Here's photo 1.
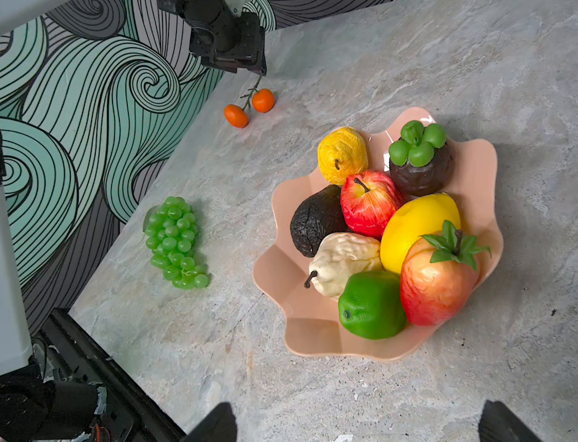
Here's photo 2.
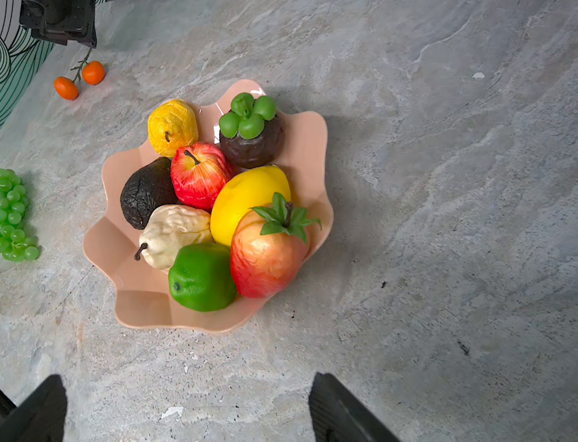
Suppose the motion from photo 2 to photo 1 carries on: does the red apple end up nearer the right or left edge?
Right
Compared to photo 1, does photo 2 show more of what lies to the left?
No
